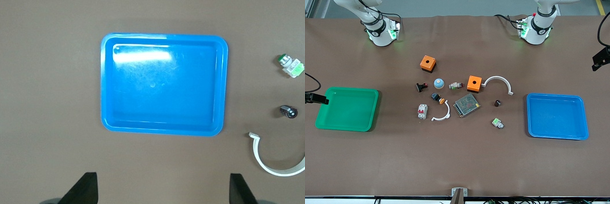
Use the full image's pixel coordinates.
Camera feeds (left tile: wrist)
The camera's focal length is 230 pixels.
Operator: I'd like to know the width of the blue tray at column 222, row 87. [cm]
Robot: I'd say 33.3 cm.
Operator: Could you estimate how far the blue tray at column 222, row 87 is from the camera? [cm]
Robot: Depth: 59.0 cm.
